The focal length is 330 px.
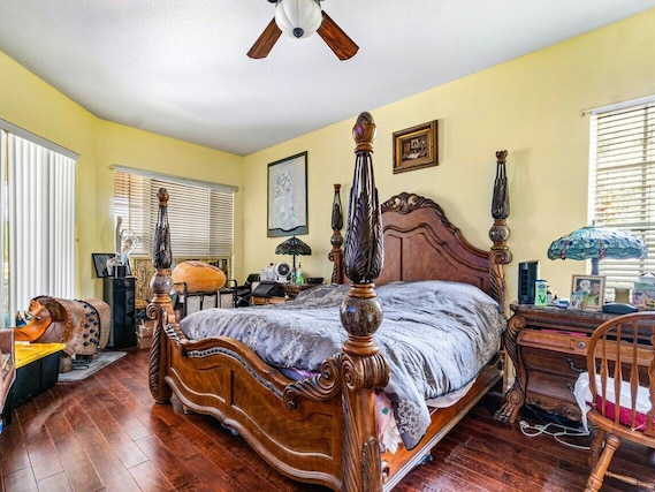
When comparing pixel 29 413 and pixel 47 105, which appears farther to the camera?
pixel 47 105

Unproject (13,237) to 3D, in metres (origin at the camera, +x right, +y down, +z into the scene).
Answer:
(-2.87, -0.07, 2.85)

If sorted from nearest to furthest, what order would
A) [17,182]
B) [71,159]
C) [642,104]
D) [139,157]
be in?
[642,104] → [17,182] → [71,159] → [139,157]

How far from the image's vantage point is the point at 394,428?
54.9 inches

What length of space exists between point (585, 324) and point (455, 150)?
1825 millimetres

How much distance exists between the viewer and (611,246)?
2.05 m

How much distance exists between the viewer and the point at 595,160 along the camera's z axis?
2.56 metres

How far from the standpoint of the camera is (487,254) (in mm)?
2938

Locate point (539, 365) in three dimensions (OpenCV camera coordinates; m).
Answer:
(1.42, 0.81, 2.28)

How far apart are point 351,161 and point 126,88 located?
2.50 meters

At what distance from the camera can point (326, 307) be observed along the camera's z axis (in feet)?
8.85

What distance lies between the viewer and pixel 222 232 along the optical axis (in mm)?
5250

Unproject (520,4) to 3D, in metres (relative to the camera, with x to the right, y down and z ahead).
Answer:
(1.26, -1.59, 2.22)

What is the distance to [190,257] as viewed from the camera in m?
4.82

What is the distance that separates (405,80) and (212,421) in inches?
131

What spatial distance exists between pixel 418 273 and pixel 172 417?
2429 millimetres

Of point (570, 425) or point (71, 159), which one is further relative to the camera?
point (71, 159)

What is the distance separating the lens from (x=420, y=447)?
1.67m

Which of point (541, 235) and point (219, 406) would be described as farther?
point (541, 235)

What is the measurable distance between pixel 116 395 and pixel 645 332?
365 cm

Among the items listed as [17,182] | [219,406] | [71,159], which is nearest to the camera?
[219,406]

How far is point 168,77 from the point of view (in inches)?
118

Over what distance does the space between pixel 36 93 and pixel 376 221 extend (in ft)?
12.1
